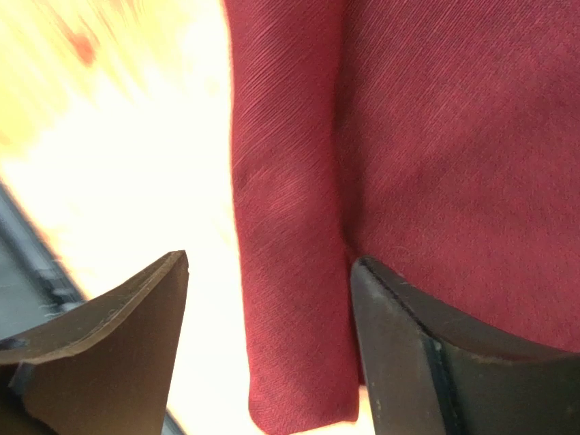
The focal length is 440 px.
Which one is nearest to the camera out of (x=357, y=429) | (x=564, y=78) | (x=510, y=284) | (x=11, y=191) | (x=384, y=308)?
(x=384, y=308)

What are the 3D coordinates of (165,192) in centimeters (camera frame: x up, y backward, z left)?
(1.3, -22.8, 6.6)

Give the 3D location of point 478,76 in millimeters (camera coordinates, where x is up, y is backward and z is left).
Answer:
(51, -159, -67)

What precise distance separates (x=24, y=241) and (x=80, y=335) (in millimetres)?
252

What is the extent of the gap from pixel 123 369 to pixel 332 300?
0.11 m

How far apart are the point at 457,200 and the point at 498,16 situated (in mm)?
67

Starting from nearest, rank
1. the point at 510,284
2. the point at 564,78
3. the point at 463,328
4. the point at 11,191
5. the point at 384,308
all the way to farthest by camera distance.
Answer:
1. the point at 463,328
2. the point at 384,308
3. the point at 564,78
4. the point at 510,284
5. the point at 11,191

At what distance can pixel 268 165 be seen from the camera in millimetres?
168

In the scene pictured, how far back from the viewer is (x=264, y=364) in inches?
7.67

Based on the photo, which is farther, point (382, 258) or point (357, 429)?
point (357, 429)

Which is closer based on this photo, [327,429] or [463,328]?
[463,328]

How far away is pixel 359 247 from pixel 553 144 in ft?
0.27

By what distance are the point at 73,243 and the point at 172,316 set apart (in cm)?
17.1

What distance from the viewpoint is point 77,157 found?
0.24m

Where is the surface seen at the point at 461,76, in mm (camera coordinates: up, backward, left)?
(51, -161, -62)

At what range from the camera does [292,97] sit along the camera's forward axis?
160 mm

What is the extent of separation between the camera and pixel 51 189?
0.26 m

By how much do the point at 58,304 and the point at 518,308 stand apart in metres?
0.28

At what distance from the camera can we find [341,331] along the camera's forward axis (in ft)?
0.63

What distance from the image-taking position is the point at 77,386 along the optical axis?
66 mm

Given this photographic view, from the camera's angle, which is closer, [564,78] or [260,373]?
[564,78]

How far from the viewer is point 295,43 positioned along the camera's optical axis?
15.4cm

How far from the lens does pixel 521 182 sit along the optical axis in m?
0.17
